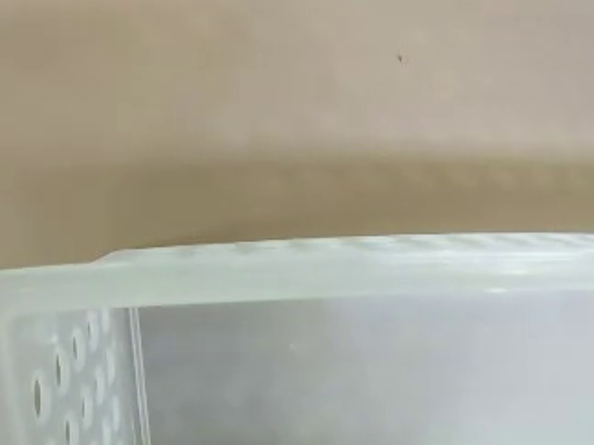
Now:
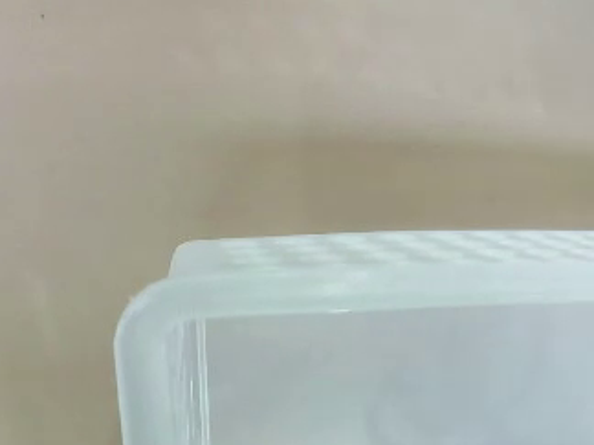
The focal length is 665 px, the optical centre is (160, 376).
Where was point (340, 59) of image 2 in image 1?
out of view
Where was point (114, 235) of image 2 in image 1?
out of view
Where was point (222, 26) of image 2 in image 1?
out of view
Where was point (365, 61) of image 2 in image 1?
out of view
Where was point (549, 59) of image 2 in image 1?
out of view
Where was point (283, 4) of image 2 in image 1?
out of view
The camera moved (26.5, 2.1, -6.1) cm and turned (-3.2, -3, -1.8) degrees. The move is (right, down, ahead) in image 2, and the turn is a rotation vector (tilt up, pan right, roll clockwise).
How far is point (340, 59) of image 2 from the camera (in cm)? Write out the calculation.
In image 1: out of view, so can't triangulate
Estimated depth ~ 16.1 cm
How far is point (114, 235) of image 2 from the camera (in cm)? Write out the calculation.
In image 1: out of view, so can't triangulate
Estimated depth ~ 18.9 cm
